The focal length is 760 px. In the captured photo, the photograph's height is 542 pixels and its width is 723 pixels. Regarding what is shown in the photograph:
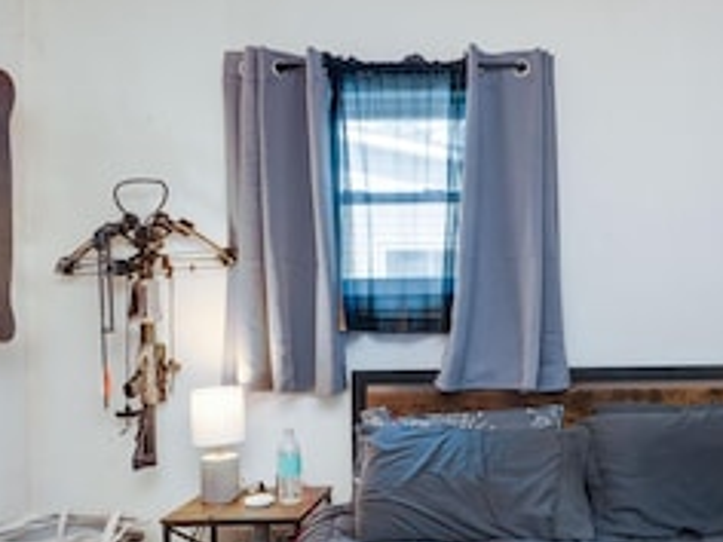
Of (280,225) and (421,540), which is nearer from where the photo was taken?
(421,540)

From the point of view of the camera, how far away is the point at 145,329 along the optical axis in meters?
2.90

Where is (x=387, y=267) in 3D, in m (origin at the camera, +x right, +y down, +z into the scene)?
(0.13, -0.01, 2.80)

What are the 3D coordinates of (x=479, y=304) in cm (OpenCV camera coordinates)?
(45, 12, 269)

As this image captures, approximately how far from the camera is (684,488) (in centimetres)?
211

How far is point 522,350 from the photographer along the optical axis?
8.68ft

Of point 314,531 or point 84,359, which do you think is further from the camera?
point 84,359

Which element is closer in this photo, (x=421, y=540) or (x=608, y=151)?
(x=421, y=540)

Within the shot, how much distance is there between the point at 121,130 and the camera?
3040 mm

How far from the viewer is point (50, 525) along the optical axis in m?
2.87

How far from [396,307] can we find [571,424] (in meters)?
0.75

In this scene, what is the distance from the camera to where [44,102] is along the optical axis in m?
3.09

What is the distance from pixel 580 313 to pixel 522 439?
2.08 ft

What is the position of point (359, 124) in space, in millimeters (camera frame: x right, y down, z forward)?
(31, -526, 2816)

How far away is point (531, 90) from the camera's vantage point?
267 cm

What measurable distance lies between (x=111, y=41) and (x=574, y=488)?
2.29 meters

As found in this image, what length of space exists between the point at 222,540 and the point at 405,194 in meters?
1.42

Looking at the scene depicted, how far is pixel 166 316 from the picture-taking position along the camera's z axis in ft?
9.78

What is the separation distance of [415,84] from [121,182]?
1130mm

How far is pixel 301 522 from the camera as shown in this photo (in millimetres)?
2576

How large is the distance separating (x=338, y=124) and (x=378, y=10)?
17.7 inches
